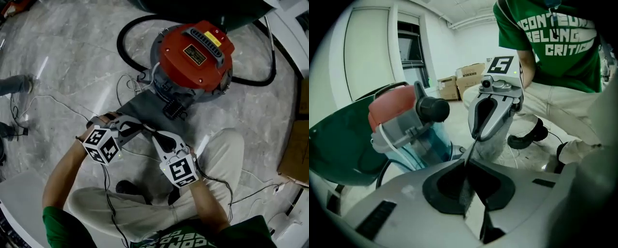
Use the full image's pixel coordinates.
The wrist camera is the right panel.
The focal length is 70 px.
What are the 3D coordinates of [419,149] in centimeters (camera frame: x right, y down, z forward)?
(-13.3, 7.5, 18.8)

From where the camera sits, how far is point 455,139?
23.47 inches

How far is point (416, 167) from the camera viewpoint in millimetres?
193

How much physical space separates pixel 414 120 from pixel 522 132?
2.267ft

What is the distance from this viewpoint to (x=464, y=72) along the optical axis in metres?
1.143

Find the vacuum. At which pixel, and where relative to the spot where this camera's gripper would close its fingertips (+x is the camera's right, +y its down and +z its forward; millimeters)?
(405,126), offset (-154, -47, 40)

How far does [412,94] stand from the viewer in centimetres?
15.9

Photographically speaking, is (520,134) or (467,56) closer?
(520,134)

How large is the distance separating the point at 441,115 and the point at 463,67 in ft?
4.550

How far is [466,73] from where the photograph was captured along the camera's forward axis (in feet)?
3.755

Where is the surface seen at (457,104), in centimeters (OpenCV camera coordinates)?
(-15.3, -35.6, 133.9)

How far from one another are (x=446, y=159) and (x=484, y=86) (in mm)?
305

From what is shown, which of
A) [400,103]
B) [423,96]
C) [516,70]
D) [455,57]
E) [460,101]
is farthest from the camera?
[455,57]

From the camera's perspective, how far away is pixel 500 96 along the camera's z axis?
5.70 inches

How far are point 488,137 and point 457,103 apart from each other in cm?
141.0

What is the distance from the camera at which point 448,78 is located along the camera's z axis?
1.298 meters

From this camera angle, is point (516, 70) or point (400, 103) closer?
point (516, 70)

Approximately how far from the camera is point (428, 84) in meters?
1.576
